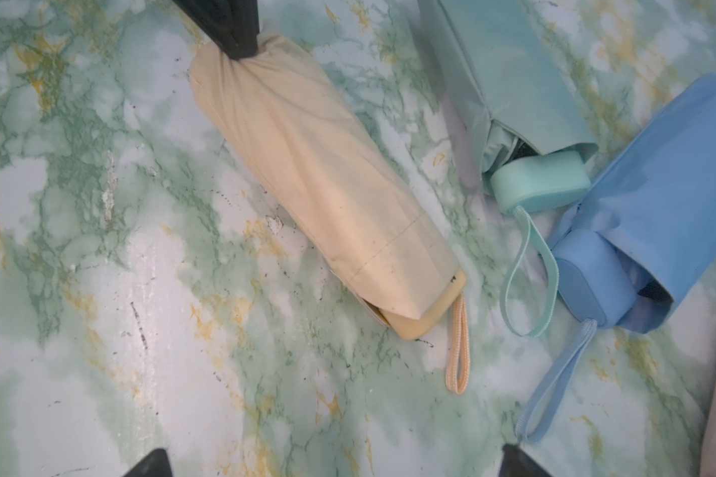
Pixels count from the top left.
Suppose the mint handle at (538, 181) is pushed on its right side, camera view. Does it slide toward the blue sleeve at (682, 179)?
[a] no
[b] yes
[a]
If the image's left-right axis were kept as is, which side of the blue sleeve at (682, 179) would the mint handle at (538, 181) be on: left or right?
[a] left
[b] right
[a]
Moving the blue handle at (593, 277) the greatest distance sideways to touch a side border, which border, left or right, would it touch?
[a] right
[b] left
[b]
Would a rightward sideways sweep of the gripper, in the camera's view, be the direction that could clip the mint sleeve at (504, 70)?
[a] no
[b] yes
[b]
